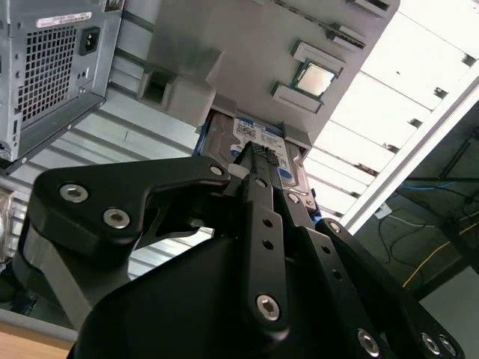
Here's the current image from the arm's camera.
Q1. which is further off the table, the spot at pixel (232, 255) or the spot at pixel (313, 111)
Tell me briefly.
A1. The spot at pixel (232, 255) is higher.

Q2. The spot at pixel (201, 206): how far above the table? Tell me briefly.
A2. It's 26.3 centimeters up.

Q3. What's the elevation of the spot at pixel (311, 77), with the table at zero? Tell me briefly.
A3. Its height is 1.8 centimeters.

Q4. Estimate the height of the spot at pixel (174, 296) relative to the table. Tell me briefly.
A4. Its height is 30.7 centimeters.

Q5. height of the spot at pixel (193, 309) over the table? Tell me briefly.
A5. It's 30.9 centimeters up.

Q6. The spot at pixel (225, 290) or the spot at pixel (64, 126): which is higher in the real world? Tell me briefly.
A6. The spot at pixel (225, 290) is higher.

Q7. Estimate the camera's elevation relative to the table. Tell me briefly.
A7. The camera is at 34.7 centimeters.

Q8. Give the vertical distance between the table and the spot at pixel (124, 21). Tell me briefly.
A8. It's 0.0 centimeters up.

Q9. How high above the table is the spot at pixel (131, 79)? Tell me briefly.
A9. Its height is 0.0 centimeters.

